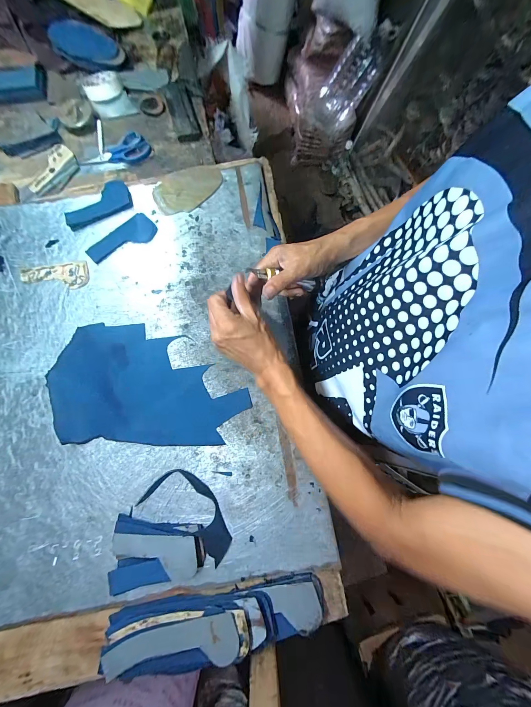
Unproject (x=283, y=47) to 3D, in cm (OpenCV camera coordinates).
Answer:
(10.6, -177.0, 154.7)

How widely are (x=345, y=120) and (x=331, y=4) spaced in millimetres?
497

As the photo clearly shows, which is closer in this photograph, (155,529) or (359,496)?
(359,496)

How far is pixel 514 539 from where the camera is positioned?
17.4cm

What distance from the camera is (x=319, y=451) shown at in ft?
0.988

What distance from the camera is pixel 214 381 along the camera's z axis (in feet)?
1.606

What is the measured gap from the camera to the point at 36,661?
1.326 feet

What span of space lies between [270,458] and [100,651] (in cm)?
37.3

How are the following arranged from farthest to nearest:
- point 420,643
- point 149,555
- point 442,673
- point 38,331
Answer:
1. point 420,643
2. point 442,673
3. point 38,331
4. point 149,555

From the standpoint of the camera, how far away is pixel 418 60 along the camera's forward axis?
1203mm

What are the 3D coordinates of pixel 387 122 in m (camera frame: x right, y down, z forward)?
(0.648, -1.217, 1.407)

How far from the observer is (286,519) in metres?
0.442

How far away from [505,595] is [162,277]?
593 mm

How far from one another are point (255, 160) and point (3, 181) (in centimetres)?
55.3

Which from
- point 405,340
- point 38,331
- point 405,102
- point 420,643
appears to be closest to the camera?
point 405,340

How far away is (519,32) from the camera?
0.930 metres

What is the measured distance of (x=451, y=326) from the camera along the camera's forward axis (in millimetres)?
213

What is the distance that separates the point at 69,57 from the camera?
65.7 cm

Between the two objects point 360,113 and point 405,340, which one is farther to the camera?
point 360,113

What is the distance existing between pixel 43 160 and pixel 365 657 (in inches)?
67.72

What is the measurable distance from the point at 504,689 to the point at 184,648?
3.308 ft

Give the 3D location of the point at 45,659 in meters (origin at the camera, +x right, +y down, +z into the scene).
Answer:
(-0.334, 0.467, 0.405)

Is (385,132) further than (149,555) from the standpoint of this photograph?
Yes
